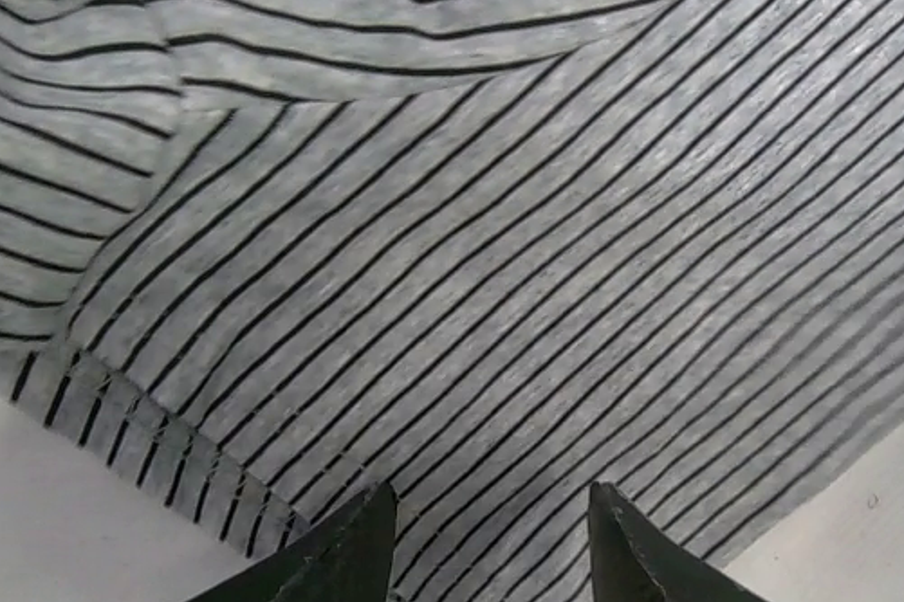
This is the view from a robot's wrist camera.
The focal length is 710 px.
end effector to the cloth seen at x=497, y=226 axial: 0.033 m
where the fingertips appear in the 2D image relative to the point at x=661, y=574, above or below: above
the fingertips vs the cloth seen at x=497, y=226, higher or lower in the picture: lower
